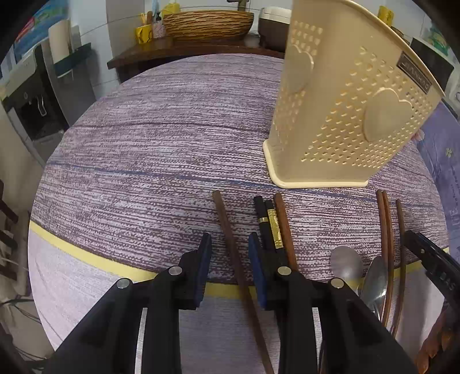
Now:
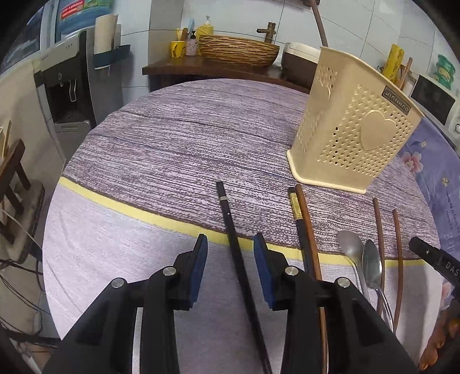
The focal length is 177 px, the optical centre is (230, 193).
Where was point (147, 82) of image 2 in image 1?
[116, 74]
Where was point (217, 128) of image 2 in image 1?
[174, 126]
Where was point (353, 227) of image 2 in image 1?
[351, 239]
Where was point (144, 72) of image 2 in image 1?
[110, 67]
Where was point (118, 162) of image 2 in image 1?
[71, 195]
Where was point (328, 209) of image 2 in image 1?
[318, 221]
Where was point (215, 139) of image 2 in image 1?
[170, 142]
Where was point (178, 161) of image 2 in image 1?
[127, 184]
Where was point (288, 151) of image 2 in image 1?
[265, 142]
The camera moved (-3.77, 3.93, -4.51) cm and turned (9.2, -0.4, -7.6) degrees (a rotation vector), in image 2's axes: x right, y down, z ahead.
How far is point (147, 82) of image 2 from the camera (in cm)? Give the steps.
Same point in image 1: (116, 74)
Lens distortion: too large to triangulate
Estimated depth ≈ 66.3 cm
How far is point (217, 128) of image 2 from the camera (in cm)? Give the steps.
Same point in image 1: (174, 126)
Lens distortion: too large to triangulate
Estimated depth ≈ 24.9 cm
